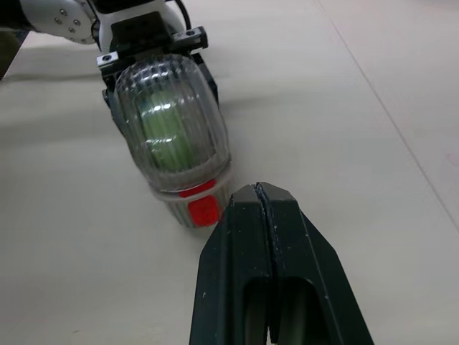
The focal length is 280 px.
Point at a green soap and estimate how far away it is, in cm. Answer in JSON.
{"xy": [168, 141], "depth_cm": 13.9}
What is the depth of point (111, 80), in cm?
18.7
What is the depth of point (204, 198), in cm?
15.5
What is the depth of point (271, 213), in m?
0.071
